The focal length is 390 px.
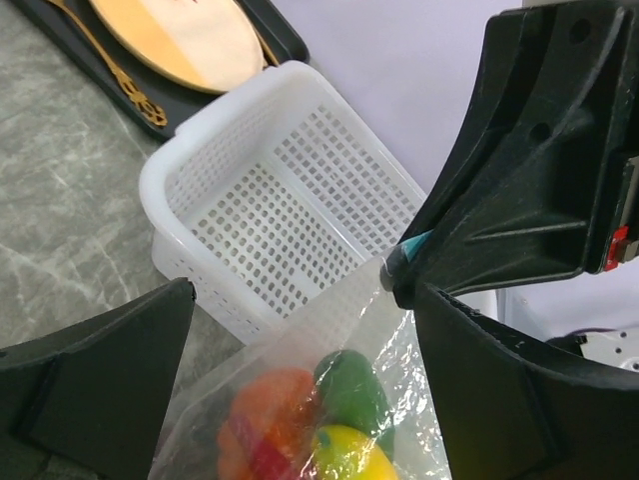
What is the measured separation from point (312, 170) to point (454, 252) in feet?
1.00

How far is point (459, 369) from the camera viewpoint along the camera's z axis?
101mm

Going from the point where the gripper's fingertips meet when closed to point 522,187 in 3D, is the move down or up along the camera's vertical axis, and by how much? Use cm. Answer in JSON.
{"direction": "up", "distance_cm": 3.9}

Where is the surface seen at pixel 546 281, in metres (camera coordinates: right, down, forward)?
(0.096, 0.016, 0.163)

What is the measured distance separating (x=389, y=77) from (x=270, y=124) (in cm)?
33.9

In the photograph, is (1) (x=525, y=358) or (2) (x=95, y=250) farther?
(2) (x=95, y=250)

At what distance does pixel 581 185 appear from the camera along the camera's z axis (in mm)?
147

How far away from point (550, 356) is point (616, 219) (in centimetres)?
9.7

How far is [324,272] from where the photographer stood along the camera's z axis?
42.8cm

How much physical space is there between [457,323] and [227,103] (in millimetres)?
239

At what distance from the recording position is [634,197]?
14.6cm

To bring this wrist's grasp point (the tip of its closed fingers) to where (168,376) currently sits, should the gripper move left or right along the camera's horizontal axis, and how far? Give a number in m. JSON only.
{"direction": "left", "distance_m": 0.042}

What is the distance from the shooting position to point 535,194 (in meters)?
0.15

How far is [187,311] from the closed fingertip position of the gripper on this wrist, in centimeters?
4.3

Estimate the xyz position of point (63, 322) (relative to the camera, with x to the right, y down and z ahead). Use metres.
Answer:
(-0.166, 0.052, 0.252)

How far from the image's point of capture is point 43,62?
1.037ft

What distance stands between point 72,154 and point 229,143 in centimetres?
12.0

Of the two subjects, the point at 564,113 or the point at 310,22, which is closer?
the point at 564,113

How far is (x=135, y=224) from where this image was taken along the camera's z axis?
1.024 feet

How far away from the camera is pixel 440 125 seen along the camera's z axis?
664 millimetres

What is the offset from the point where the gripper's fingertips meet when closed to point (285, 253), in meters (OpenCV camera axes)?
(-0.028, -0.007, 0.251)

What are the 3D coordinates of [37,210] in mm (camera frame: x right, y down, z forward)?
(-195, -22, 269)

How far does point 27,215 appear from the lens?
0.865ft

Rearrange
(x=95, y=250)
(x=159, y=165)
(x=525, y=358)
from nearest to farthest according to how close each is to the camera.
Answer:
1. (x=525, y=358)
2. (x=159, y=165)
3. (x=95, y=250)

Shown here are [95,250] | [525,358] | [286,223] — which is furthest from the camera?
[286,223]

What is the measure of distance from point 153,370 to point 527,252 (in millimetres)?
151

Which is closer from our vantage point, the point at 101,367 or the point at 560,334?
the point at 101,367
